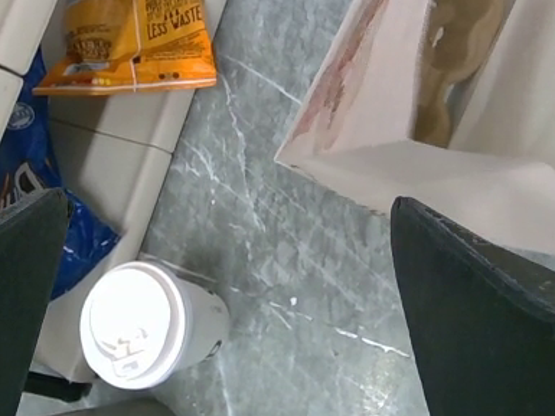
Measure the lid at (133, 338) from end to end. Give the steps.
Real size ≈ 8.5 cm
Opposite edges: (133, 264), (133, 387)
Size in pixels = 387 − 264 = 123 px
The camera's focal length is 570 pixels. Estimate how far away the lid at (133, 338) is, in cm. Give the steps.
Depth = focal length × real size ÷ size in pixels = 570 × 8.5 ÷ 123 = 39.4 cm
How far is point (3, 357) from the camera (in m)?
0.113
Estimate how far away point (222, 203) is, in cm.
53.6
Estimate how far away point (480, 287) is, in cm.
9.1
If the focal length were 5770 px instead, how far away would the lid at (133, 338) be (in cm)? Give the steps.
Depth = focal length × real size ÷ size in pixels = 5770 × 8.5 ÷ 123 = 398.7 cm
